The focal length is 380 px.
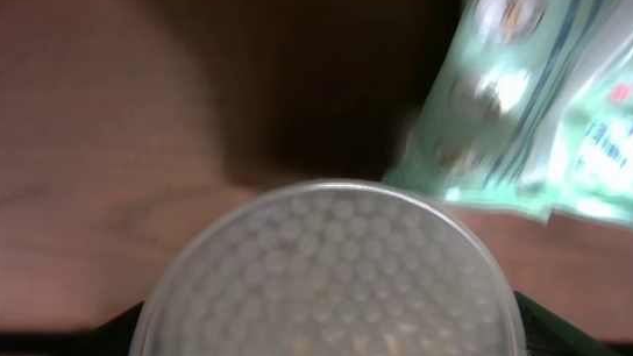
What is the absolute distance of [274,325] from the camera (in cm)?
7.3

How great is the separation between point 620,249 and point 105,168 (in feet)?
0.76

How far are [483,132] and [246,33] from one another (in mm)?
68

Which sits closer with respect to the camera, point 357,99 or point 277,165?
point 357,99

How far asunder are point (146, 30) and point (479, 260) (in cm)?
10.4

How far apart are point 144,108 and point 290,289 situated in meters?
0.09

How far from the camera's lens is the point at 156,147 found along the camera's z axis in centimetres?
14.3

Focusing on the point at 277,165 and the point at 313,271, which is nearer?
the point at 313,271

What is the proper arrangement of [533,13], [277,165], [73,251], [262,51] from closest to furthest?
[533,13] < [262,51] < [277,165] < [73,251]

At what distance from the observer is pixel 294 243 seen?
0.241 feet

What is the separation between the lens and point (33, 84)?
4.94 inches

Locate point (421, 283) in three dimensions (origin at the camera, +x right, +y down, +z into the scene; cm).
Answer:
(2.2, 2.1, 7.6)

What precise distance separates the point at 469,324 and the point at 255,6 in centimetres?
9.1

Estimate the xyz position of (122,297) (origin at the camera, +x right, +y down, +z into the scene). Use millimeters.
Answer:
(-132, 81, 263)

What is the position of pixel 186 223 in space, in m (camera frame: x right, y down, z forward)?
(-0.061, 0.022, 0.183)

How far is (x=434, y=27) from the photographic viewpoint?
97 millimetres

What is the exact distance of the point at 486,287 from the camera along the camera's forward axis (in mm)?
77

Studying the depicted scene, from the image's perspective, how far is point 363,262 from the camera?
7.5 cm

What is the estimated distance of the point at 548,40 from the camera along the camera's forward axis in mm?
72

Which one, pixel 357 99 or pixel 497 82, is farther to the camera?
pixel 357 99

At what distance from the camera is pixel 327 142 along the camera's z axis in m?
0.13

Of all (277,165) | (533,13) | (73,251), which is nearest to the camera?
(533,13)

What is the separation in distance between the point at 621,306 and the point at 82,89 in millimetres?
297
